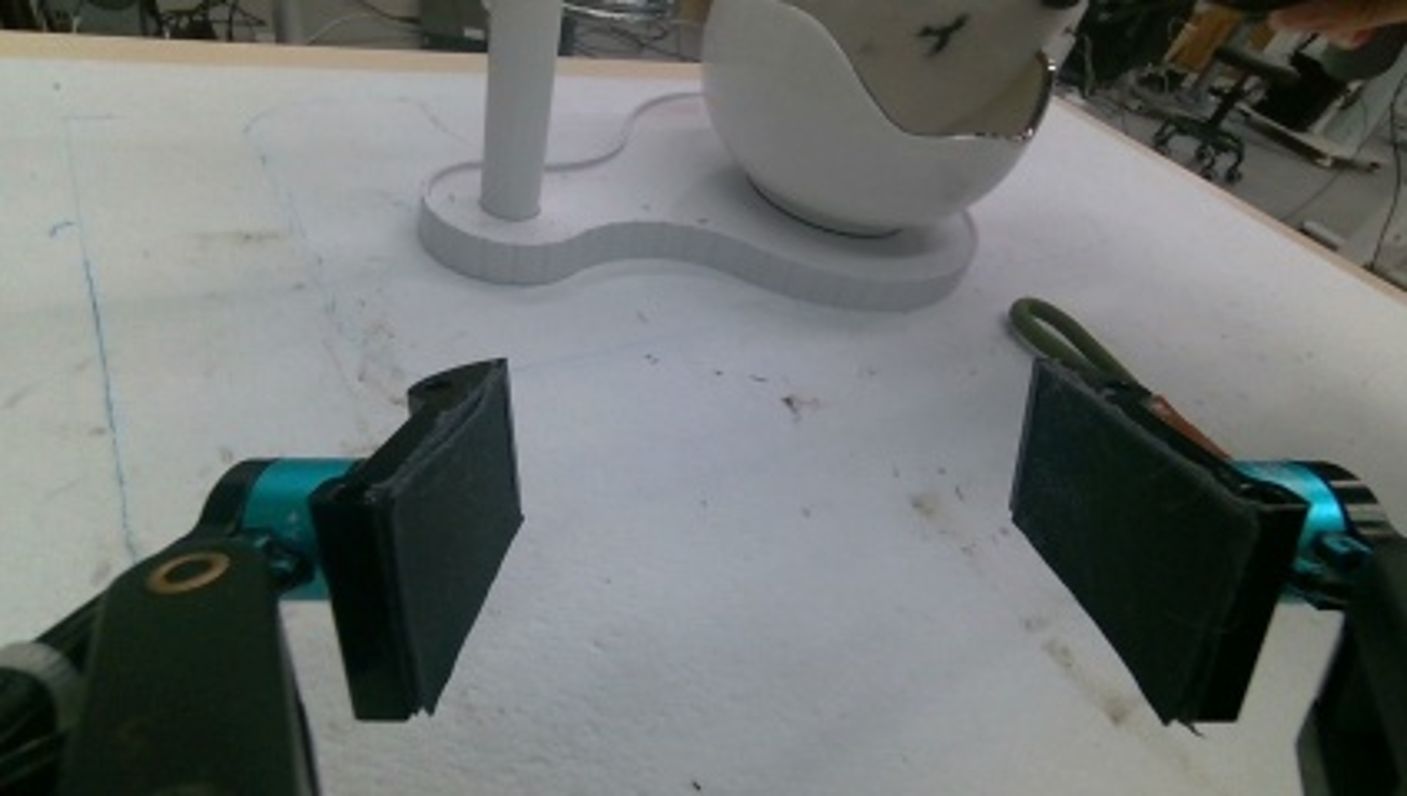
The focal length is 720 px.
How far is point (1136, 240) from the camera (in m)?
0.435
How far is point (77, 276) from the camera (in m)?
0.192
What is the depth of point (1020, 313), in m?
0.302
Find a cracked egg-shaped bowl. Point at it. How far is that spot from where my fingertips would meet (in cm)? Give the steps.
Where the fingertips would meet: pixel (769, 438), depth ≈ 11.2 cm
Cracked egg-shaped bowl: pixel (867, 174), depth ≈ 25.5 cm
Forward = object depth - fingertip depth = 25.5 - 11.2 = 14.3 cm
Right of the fingertips ≈ 4.9 cm
Down from the fingertips ≈ -8.5 cm
Straight-line distance = sqrt(forward^2 + right^2 + down^2) = sqrt(14.3^2 + 4.9^2 + (-8.5)^2) = 17.3 cm
